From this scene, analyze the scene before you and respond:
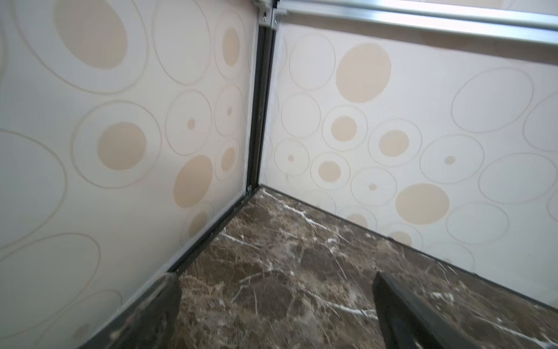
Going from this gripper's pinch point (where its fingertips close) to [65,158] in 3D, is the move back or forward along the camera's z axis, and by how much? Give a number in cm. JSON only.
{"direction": "forward", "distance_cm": 10.0}

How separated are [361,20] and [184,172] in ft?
1.346

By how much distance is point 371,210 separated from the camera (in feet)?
1.689

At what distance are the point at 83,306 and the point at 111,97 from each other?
264 millimetres

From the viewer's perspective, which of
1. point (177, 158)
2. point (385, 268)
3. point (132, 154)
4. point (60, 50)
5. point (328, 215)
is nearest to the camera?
point (60, 50)

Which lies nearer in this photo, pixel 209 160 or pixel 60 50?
pixel 60 50

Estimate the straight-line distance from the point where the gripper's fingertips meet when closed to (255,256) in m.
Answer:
0.302

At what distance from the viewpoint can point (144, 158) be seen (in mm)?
273

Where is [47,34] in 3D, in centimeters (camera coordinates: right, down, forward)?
(-18.4, -10.5, 15.6)

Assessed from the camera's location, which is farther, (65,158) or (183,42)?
(183,42)

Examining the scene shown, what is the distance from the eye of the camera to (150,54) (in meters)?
0.234

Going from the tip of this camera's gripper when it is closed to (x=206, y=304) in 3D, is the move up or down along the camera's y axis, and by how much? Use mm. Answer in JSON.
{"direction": "down", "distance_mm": 134}

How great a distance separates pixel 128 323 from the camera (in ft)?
0.211

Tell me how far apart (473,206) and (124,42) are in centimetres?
65.6

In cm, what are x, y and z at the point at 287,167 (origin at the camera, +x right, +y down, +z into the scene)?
(3.2, -1.9, 56.9)

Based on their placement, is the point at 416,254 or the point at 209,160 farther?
the point at 416,254

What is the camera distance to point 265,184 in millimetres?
618

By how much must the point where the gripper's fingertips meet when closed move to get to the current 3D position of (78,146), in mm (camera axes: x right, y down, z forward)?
(-203, -79, 106)

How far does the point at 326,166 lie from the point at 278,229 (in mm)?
203

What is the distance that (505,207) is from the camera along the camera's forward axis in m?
0.399

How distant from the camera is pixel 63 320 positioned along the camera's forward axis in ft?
0.799

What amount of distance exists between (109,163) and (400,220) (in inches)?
23.21

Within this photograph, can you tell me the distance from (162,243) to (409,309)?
0.397 m

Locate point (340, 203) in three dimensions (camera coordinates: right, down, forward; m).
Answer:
(0.177, 0.075, 0.542)

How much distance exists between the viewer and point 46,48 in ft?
0.520

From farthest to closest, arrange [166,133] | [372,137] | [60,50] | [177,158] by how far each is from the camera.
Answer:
[372,137] → [177,158] → [166,133] → [60,50]

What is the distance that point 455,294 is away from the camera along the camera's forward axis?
384 mm
